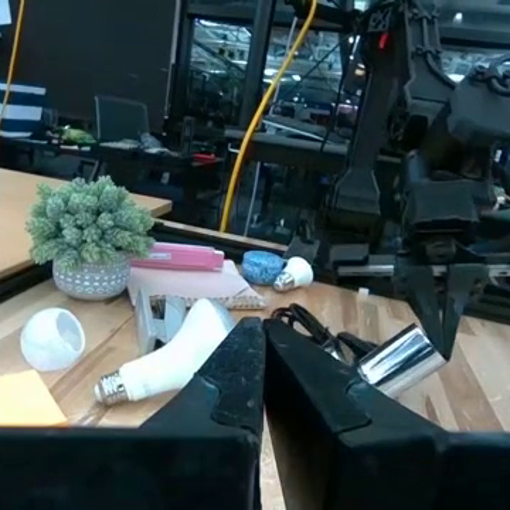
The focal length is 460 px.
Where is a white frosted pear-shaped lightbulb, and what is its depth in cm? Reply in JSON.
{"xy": [159, 373], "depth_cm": 38.2}
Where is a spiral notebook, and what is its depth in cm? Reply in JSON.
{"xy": [194, 285], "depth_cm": 62.9}
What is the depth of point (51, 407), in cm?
36.0
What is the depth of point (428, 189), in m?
0.366
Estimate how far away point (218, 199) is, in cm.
238.0
